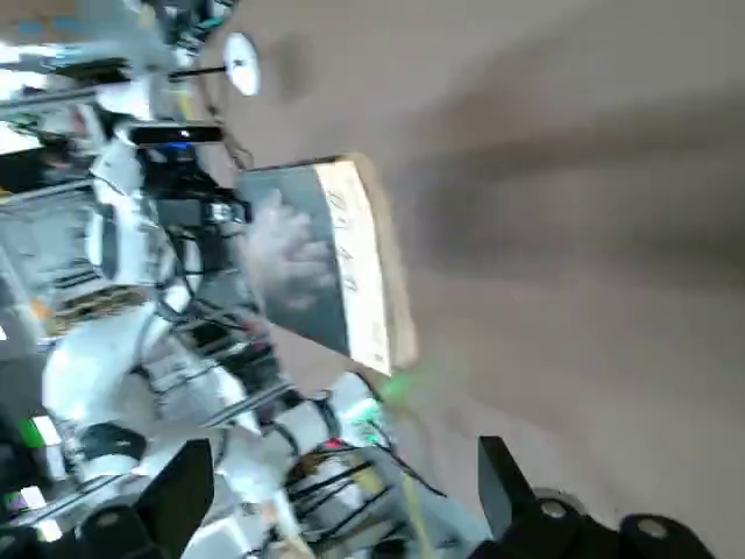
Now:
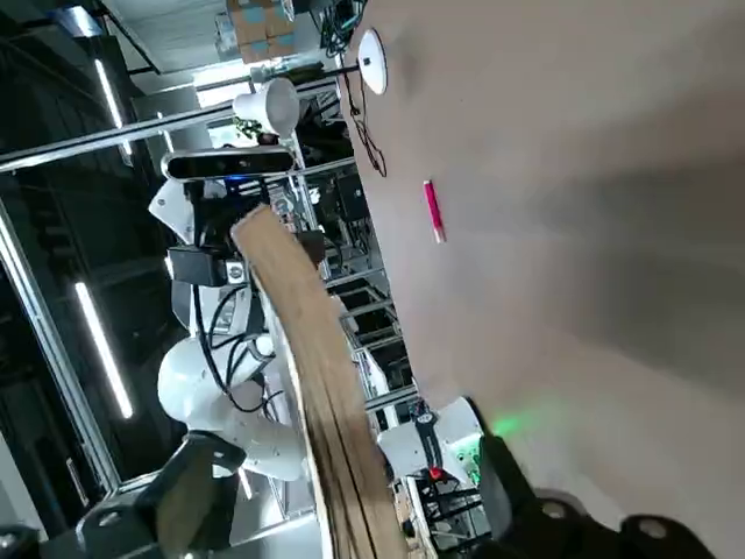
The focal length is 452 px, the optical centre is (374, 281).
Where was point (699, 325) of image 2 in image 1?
[560, 258]
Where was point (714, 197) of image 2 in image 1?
[567, 172]
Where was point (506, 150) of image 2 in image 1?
[402, 146]
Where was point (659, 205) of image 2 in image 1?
[531, 180]
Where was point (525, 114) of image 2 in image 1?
[421, 117]
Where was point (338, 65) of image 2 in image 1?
[186, 64]
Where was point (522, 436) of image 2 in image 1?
[414, 386]
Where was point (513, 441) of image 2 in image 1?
[405, 395]
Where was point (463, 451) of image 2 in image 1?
[359, 417]
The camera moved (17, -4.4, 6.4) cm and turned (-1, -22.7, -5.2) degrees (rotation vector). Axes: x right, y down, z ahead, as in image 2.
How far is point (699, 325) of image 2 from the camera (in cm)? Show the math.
In image 1: (560, 258)
Lens distortion: small
With the camera's turn undone = (560, 258) rotated by (1, 22.7, 5.2) degrees = (830, 274)
Disparity in x = 830 - 699 = 131 px
Pixels from centre = 830 - 374 = 456 px
Depth = (focal length × move right - pixels from centre × move ahead) / disparity = (452 × 17 - 456 × 6.4) / 131 = (7684 - 2918.4) / 131 = 4765.6 / 131 = 36.4 cm
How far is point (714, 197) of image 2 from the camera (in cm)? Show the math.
In image 1: (567, 172)
Lens distortion: small
With the camera's turn undone = (567, 172) rotated by (1, 22.7, 5.2) degrees = (855, 160)
Disparity in x = 855 - 714 = 141 px
Pixels from centre = 855 - 374 = 481 px
Depth = (focal length × move right - pixels from centre × move ahead) / disparity = (452 × 17 - 481 × 6.4) / 141 = (7684 - 3078.4) / 141 = 4605.6 / 141 = 32.7 cm
